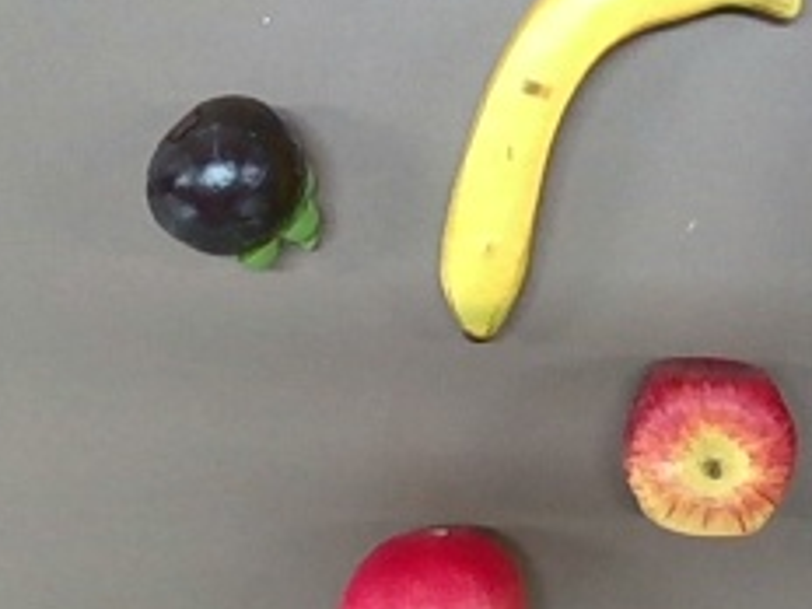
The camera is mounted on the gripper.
Based on the photo, is the apple narrow enough to grip with fingers that open to 4cm? True or false? -> False.
What horizontal direction, left or right, takes the apple to the banana in this picture? -> left
To get the apple to the banana, which way does it have to go in the frame: down or up? -> up
